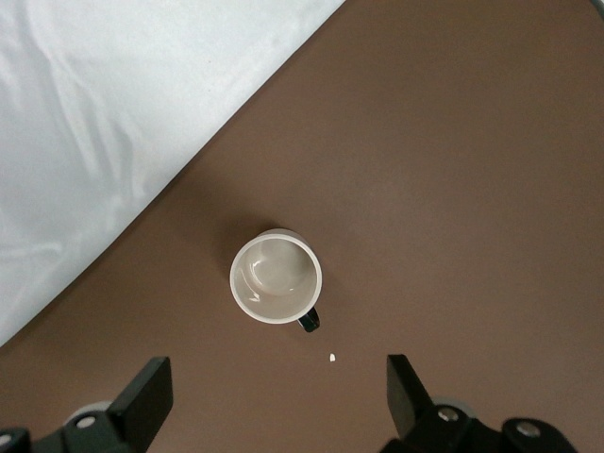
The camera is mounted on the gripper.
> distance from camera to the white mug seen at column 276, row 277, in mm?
462mm
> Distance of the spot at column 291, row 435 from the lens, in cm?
48.7cm
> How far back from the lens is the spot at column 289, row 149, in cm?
44.5cm
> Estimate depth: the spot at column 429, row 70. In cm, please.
43.8cm
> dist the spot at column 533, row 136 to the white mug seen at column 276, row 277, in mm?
366mm
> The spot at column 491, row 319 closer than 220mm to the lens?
No
